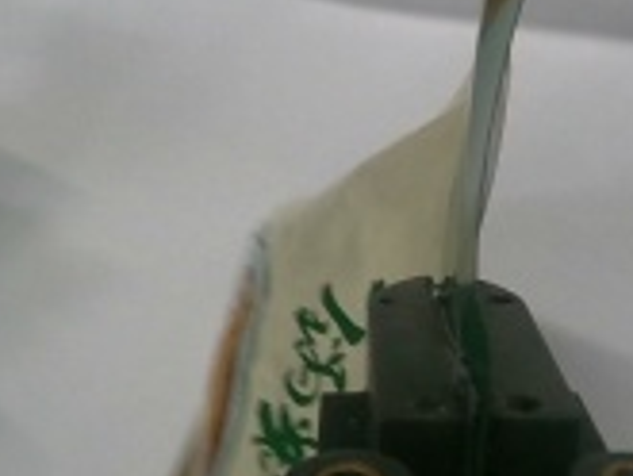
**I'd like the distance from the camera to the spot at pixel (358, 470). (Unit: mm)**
~71 mm.

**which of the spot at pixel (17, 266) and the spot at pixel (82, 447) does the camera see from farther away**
The spot at pixel (17, 266).

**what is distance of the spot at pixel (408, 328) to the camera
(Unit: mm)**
~97 mm.

